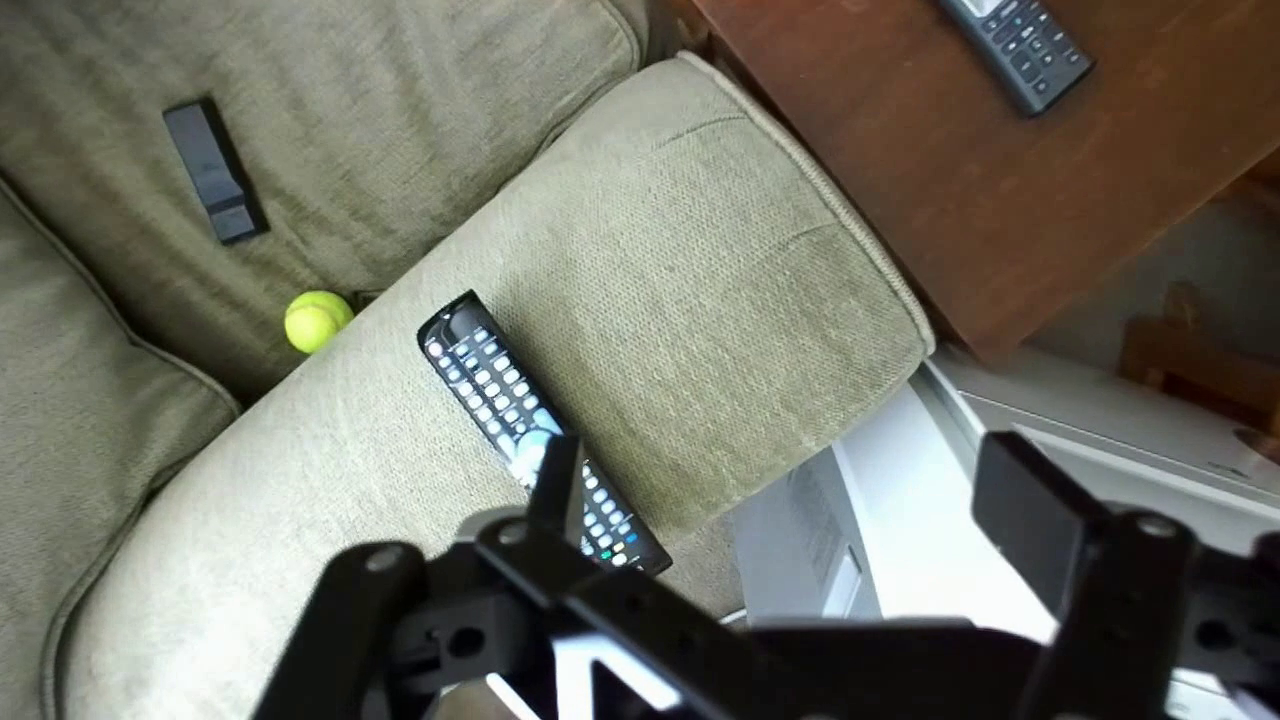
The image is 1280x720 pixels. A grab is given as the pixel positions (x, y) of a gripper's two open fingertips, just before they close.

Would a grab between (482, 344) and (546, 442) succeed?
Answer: No

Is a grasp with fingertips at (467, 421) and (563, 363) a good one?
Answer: Yes

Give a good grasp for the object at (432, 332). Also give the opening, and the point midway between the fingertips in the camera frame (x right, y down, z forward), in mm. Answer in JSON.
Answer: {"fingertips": [[444, 408], [562, 343]], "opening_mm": 89, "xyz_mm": [-88, 7, 454]}

